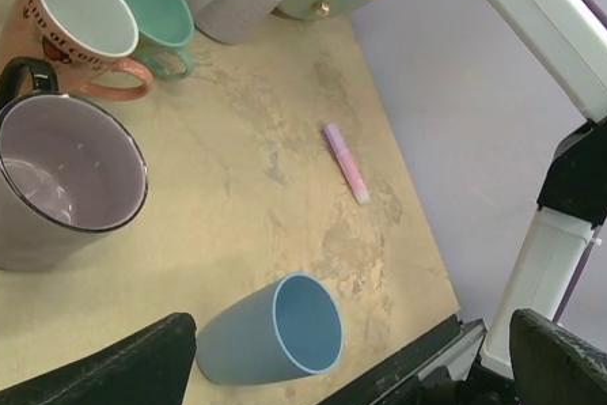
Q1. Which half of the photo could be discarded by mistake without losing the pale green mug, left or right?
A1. right

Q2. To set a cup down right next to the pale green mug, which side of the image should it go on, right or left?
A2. left

